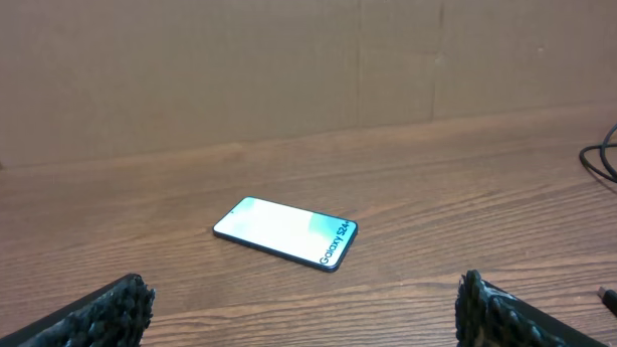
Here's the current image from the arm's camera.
[request] the depth at the spot at (x=216, y=107)?
[reply] Approx. 22.9 inches
[request] need distance the spot at (x=216, y=107) to the spot at (x=556, y=58)
[reply] Approx. 25.1 inches
[request] distance from camera to the spot at (x=455, y=72)?
[reply] Approx. 23.7 inches
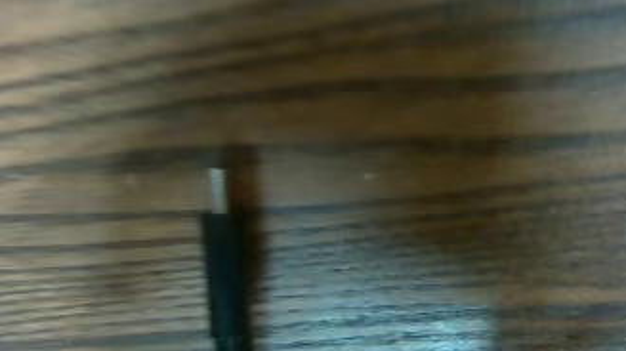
[request] the depth at the spot at (x=197, y=71)?
[reply] Approx. 4.0 inches
[request] need distance the spot at (x=197, y=71) to the spot at (x=180, y=197)
[reply] Approx. 0.9 inches
[request] distance from camera to the spot at (x=464, y=155)?
[reply] Approx. 3.9 inches
